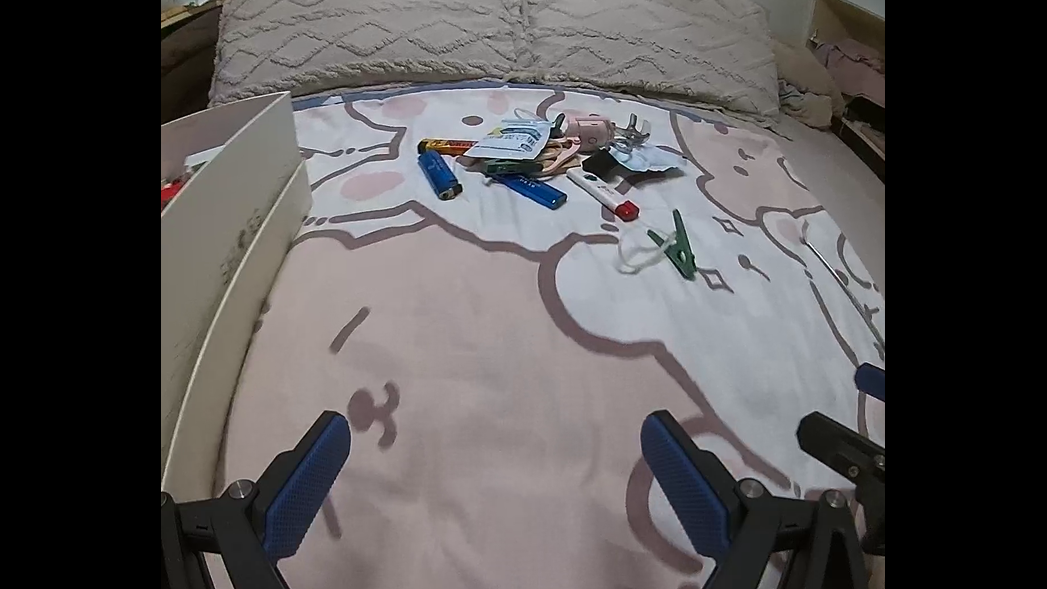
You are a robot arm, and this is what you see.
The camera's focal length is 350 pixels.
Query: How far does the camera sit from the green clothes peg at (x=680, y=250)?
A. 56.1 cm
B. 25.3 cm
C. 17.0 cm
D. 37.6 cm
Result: B
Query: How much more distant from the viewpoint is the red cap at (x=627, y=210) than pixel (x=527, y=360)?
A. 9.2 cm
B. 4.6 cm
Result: A
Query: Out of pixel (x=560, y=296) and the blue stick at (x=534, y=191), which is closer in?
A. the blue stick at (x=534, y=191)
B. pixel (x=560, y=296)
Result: B
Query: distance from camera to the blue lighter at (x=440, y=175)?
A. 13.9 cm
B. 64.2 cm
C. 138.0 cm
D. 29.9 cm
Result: D
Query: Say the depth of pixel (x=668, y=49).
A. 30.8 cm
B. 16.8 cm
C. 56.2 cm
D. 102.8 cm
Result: C
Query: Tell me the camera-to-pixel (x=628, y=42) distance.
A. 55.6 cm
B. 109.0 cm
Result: A
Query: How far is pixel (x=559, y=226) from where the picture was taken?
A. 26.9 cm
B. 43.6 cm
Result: A
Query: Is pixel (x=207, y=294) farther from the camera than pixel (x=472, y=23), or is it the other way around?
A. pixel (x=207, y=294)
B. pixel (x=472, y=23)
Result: B
